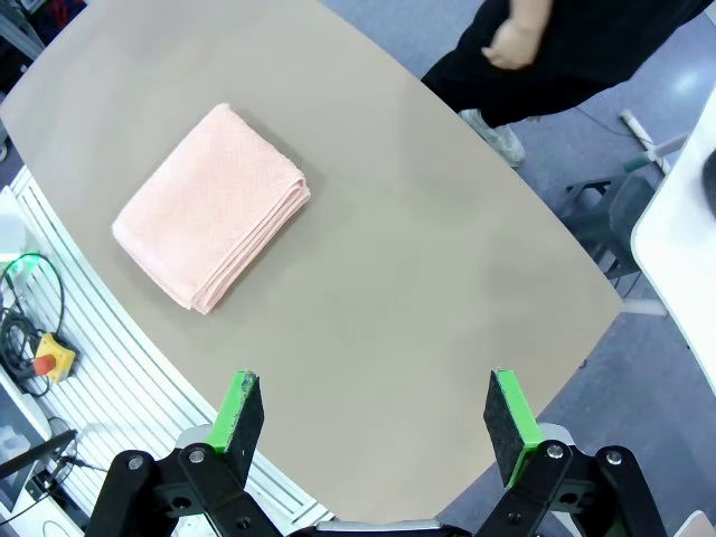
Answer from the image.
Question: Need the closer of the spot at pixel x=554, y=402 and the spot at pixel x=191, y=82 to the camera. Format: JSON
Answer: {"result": "spot at pixel x=191, y=82"}

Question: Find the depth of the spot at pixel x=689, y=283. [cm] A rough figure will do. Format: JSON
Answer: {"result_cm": 63}

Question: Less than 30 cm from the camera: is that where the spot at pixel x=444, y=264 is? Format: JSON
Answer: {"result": false}

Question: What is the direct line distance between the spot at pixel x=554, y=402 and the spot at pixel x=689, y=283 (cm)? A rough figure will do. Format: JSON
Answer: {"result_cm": 104}

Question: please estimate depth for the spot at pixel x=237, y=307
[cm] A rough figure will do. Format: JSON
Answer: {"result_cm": 59}

